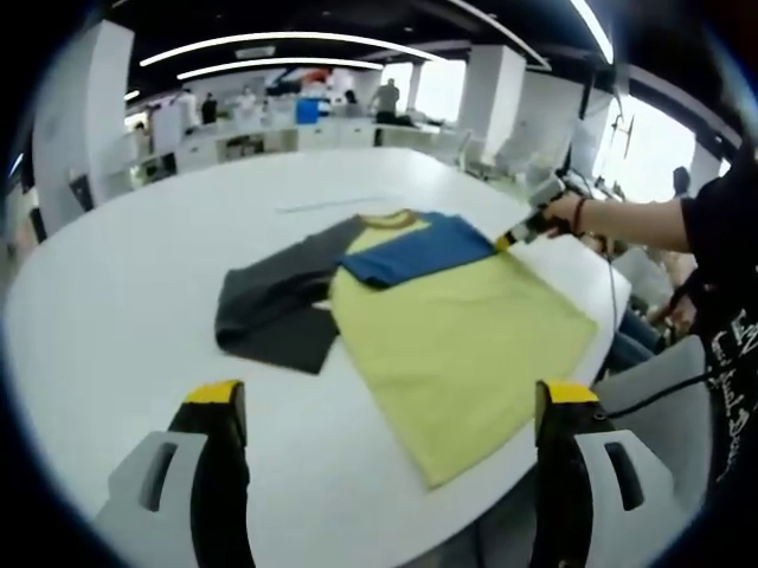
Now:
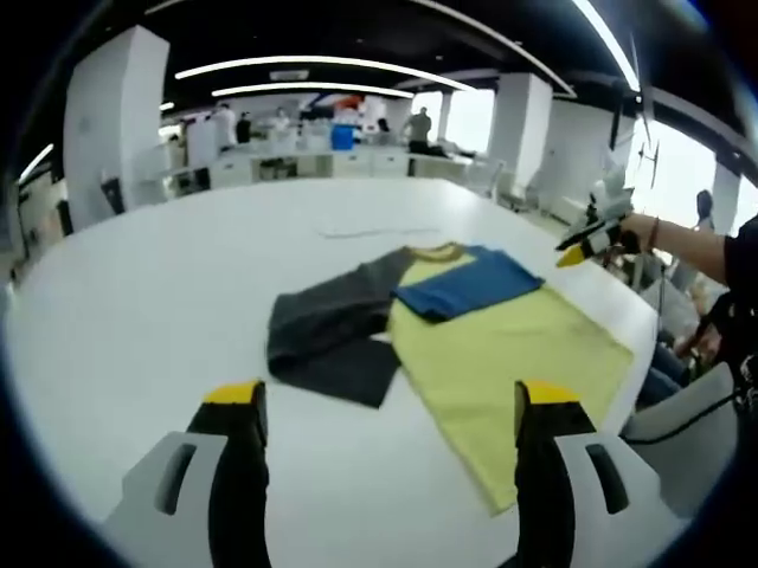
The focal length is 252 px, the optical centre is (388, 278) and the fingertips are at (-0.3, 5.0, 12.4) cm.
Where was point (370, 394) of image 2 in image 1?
[309, 362]
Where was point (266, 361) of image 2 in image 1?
[214, 335]
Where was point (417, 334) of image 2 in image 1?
[357, 301]
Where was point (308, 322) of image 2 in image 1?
[253, 294]
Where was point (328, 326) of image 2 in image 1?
[272, 297]
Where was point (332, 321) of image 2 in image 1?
[275, 292]
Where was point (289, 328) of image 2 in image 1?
[236, 301]
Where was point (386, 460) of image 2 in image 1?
[323, 428]
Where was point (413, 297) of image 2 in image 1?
[357, 265]
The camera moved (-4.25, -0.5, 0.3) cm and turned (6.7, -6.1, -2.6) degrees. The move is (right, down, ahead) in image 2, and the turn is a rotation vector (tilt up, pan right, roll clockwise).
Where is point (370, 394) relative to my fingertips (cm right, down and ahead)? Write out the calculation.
Same point in image 1: (309, 362)
Lens distortion: too large to triangulate
Estimated depth ≈ 23.0 cm
Right of the camera ≈ -1.8 cm
Down from the camera ≈ 11.5 cm
Offset = (right, down, depth) − fingertips = (-1.8, 11.5, 23.0) − (-0.3, 5.0, 12.4) = (-1.5, 6.5, 10.6) cm
Between the fingers? no
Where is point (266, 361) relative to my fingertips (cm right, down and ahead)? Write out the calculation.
Same point in image 1: (214, 335)
Lens distortion: too large to triangulate
Estimated depth ≈ 24.5 cm
Right of the camera ≈ -13.6 cm
Down from the camera ≈ 9.3 cm
Offset = (right, down, depth) − fingertips = (-13.6, 9.3, 24.5) − (-0.3, 5.0, 12.4) = (-13.3, 4.3, 12.1) cm
Between the fingers? no
